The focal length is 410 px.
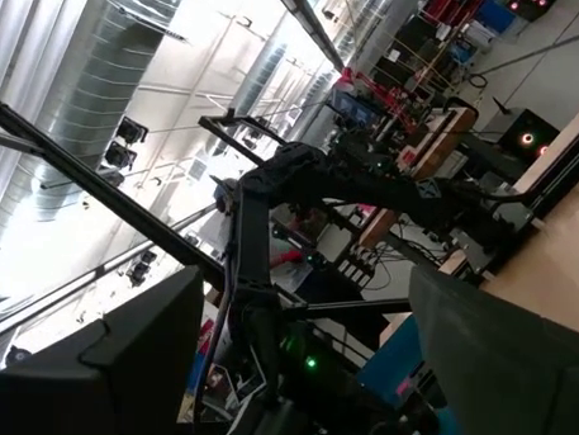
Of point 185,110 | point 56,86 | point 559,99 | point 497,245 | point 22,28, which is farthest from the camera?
point 185,110

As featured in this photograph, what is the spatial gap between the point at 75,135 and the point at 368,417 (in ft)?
9.062

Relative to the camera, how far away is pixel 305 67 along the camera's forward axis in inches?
210.77

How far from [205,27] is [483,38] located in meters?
3.468

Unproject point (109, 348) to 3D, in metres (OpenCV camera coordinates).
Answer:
(-0.028, 0.020, 0.063)

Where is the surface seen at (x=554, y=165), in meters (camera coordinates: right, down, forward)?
(0.422, -0.083, 0.667)

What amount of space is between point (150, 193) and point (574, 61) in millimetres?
4182

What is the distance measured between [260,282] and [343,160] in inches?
10.97

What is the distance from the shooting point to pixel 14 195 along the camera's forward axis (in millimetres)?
2481

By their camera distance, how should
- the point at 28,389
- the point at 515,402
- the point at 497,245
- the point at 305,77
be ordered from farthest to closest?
1. the point at 305,77
2. the point at 497,245
3. the point at 515,402
4. the point at 28,389

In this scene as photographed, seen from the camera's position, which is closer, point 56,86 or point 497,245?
point 497,245

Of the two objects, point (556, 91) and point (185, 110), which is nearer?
point (556, 91)

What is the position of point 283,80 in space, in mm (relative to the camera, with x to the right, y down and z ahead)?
(-88, -1803, 5391)

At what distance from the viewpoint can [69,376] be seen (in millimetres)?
51

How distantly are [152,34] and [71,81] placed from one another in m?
0.667

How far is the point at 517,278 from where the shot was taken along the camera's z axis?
0.593m

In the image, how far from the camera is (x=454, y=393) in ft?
0.290

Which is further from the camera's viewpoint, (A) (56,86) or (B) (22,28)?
(A) (56,86)

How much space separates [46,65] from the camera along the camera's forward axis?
6.885 ft

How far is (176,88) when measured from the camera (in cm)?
394.9

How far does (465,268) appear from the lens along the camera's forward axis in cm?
72.5

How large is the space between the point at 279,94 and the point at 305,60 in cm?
55.0

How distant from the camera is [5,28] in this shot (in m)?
1.788
